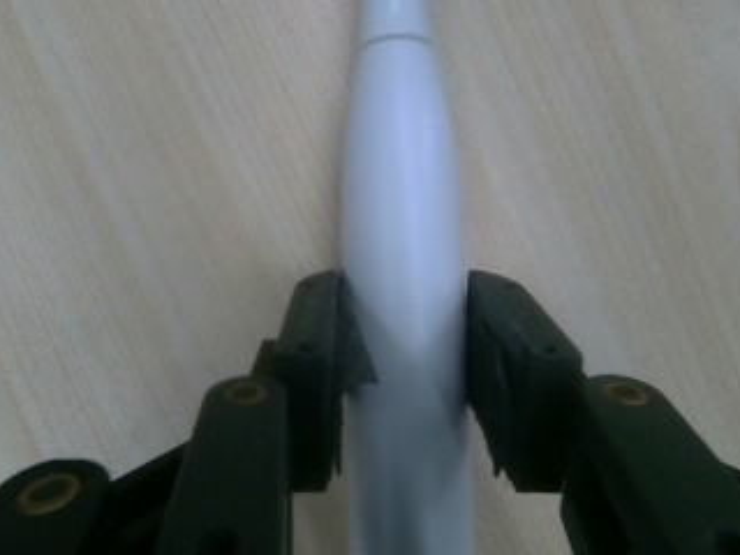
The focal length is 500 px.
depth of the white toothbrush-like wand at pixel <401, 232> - 8.6 centimeters.
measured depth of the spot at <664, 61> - 12.4 centimeters.
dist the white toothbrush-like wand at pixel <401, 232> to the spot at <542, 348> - 3.0 centimeters.
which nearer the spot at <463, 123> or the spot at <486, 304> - The spot at <486, 304>.
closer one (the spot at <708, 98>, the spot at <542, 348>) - The spot at <542, 348>.
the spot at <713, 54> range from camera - 12.5 centimeters.
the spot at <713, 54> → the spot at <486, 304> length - 9.7 centimeters.
